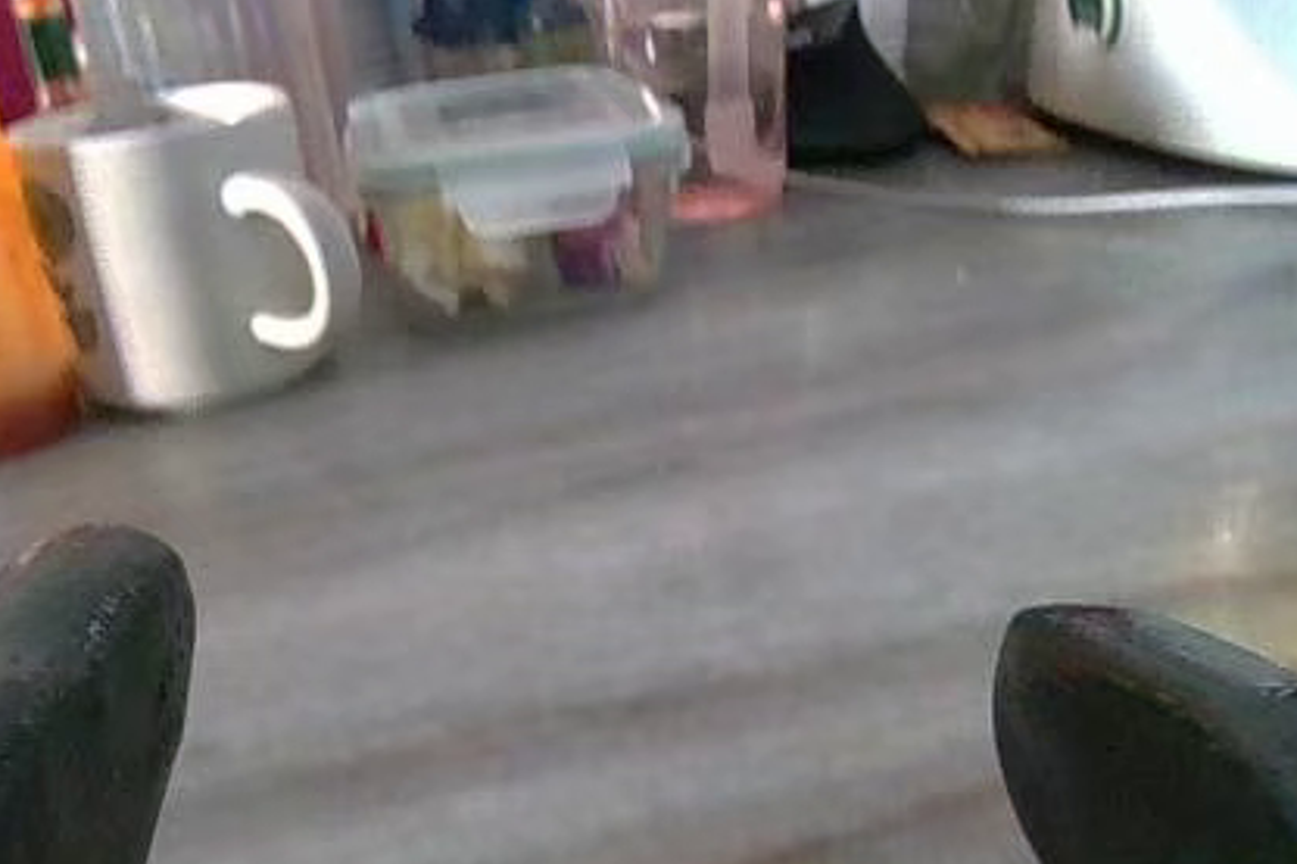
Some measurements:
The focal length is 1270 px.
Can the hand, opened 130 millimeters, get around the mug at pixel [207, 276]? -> yes
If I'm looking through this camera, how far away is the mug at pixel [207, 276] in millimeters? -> 364
